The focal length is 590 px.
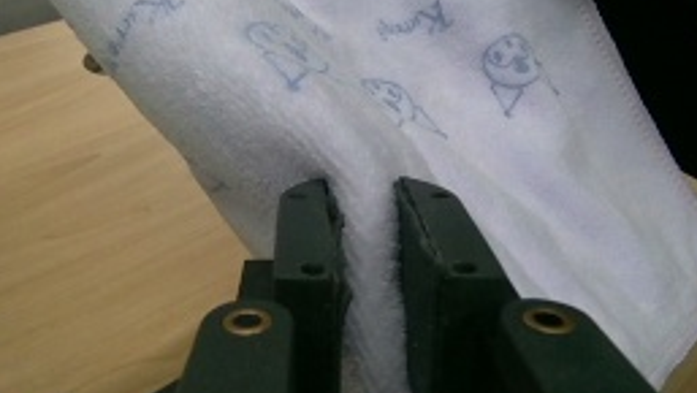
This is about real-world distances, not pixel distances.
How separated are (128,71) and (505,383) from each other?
0.279ft

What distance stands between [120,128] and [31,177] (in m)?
0.068

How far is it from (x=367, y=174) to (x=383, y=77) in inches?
2.73

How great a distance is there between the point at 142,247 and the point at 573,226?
0.759 ft

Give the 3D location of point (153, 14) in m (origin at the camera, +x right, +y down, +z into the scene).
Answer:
(-0.036, -0.034, 0.107)

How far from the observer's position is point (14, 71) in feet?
1.406

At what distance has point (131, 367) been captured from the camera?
268 millimetres

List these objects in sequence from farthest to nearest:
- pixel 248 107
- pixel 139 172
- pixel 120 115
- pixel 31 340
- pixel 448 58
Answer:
pixel 120 115 → pixel 139 172 → pixel 31 340 → pixel 448 58 → pixel 248 107

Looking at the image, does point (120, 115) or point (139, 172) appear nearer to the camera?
point (139, 172)

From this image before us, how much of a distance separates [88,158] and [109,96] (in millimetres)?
70

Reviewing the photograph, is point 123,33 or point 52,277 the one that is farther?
point 52,277

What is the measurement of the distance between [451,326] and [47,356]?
251 millimetres

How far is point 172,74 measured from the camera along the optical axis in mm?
104

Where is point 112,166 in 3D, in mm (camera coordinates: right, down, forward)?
(-151, -19, 365)

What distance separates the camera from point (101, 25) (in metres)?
0.111

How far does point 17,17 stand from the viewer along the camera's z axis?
1589mm

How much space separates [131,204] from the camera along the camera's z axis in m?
0.343

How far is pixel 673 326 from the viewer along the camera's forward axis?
179mm

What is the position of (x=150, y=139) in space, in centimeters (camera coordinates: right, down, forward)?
(-13.4, -3.8, 38.8)

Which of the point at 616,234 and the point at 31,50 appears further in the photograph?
the point at 31,50

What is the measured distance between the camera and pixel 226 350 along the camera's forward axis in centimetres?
6.4

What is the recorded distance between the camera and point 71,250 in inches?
12.33

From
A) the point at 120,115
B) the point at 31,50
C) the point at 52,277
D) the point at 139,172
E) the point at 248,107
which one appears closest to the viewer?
the point at 248,107
